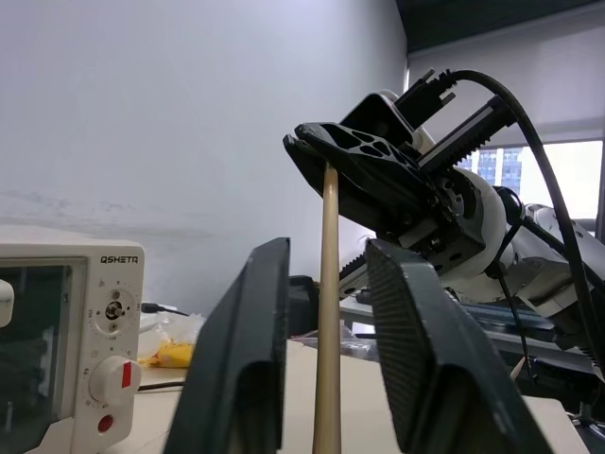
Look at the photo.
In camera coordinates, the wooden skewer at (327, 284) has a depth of 0.11 m.
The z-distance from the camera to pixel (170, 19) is 0.82 m.
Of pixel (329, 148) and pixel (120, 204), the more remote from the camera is pixel (120, 204).
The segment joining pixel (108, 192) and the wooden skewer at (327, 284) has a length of 0.73 m.
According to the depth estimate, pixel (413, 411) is 0.07 m from the camera.
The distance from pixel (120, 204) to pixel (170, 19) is 0.43 m.
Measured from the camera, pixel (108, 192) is 0.73 m away.
